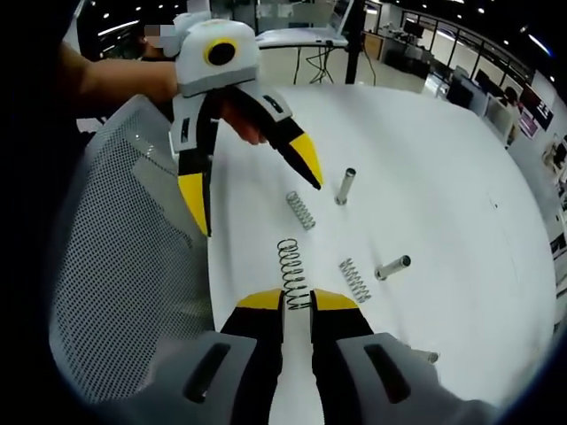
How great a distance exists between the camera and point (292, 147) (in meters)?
0.150

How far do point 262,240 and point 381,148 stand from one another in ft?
0.869

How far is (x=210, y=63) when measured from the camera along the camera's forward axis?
10.1 centimetres

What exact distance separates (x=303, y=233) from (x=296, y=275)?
5.2cm

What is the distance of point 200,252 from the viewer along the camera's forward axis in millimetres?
269

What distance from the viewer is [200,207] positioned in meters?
0.127

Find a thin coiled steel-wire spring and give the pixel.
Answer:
[291, 266]

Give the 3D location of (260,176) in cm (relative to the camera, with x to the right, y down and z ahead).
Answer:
(-4.3, -4.8, 27.0)

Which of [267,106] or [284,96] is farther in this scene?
[284,96]

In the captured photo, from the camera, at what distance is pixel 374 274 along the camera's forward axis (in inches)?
7.57

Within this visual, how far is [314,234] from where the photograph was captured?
0.222 metres

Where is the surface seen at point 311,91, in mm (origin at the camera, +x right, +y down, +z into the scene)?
(56, -313, 428)

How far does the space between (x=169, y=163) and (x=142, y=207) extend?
0.291 feet

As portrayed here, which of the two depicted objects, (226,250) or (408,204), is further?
(408,204)

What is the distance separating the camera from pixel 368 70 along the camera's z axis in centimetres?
264.6

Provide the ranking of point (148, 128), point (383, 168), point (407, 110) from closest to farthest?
point (148, 128)
point (383, 168)
point (407, 110)

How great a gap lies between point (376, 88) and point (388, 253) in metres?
0.531

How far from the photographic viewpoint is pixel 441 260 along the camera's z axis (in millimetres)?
192
